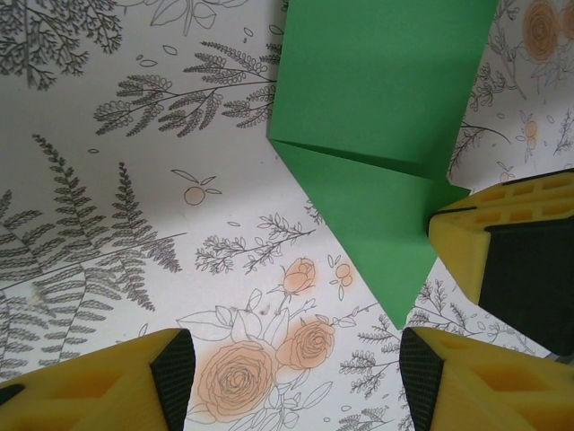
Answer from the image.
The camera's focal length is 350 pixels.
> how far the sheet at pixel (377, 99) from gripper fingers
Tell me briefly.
The sheet at pixel (377, 99) is located 12.2 cm from the end effector's fingertips.
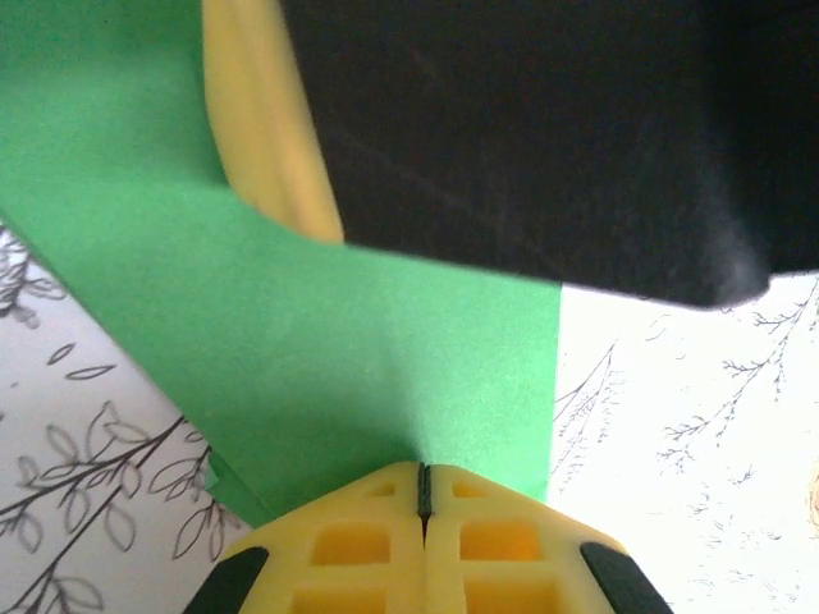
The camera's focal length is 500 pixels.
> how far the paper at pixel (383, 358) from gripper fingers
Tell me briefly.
The paper at pixel (383, 358) is located 2.6 cm from the end effector's fingertips.
